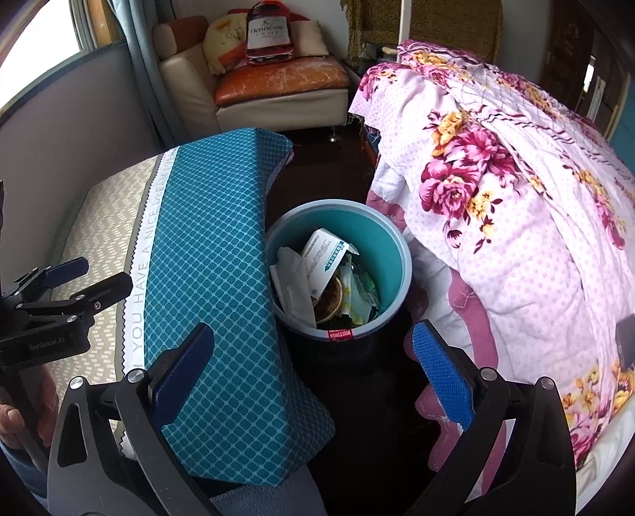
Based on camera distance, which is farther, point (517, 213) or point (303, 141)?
point (303, 141)

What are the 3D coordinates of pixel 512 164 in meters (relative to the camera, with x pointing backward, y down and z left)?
(-0.271, -0.145, -0.316)

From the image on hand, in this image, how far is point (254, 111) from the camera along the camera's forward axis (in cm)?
97.2

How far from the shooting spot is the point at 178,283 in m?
0.290

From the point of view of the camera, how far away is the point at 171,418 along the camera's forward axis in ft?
0.204

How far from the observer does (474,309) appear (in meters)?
0.307

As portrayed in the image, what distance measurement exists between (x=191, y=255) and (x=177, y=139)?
100.6 centimetres

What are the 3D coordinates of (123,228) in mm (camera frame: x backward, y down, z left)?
(-356, -51, 358)

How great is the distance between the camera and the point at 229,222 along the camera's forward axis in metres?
0.337

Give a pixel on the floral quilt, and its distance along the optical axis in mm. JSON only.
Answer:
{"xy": [516, 222], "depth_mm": 229}

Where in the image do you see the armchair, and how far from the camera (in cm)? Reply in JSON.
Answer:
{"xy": [278, 99], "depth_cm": 93.8}

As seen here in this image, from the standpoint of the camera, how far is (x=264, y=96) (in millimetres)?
918

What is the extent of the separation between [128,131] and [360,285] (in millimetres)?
1135

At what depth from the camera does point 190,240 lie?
32.7 centimetres

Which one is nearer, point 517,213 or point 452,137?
point 517,213

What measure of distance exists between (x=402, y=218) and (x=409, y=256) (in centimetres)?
25.0

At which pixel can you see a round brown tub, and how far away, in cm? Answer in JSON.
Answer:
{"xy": [330, 298], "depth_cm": 38.6}

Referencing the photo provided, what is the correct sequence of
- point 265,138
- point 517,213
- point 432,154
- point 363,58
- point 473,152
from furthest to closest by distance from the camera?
point 363,58 → point 265,138 → point 432,154 → point 473,152 → point 517,213

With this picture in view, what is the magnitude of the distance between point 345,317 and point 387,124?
449 mm

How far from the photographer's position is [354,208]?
0.406 m

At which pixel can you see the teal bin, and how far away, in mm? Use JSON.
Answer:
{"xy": [397, 254], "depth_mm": 375}

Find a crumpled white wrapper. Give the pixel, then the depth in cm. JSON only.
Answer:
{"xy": [294, 286], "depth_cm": 38.3}
